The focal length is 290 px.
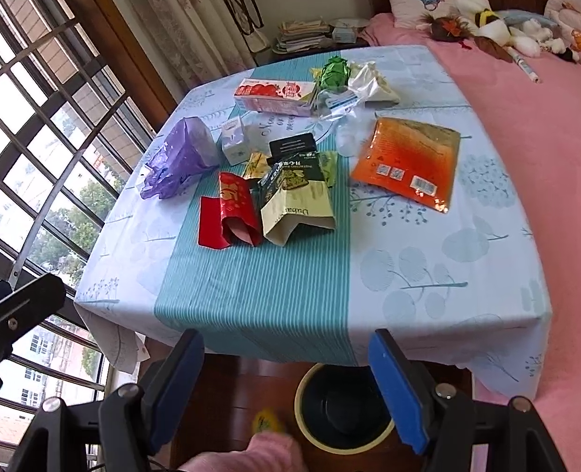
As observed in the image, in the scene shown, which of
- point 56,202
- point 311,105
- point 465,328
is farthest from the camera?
point 56,202

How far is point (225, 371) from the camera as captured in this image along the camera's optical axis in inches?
36.19

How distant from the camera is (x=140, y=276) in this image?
356 millimetres

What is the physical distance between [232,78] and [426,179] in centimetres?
61.0

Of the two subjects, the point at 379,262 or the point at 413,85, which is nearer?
the point at 379,262

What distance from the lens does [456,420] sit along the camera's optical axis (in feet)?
0.193

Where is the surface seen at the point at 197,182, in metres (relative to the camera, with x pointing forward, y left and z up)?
(0.432, 0.146, 0.086)

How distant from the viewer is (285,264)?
29.9cm

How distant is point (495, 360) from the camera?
260 millimetres

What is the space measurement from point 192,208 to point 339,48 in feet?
3.675

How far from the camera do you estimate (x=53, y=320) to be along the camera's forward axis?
0.544 metres

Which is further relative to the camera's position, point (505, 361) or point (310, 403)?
point (310, 403)

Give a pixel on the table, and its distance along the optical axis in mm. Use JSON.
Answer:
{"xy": [426, 291], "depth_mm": 239}

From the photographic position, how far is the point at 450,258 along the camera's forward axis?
248 mm

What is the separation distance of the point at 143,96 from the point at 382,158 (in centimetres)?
96.5

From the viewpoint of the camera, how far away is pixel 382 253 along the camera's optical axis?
274 mm

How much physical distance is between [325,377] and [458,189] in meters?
0.593

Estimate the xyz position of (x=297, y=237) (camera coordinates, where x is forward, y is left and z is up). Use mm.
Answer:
(314, -7, -2)
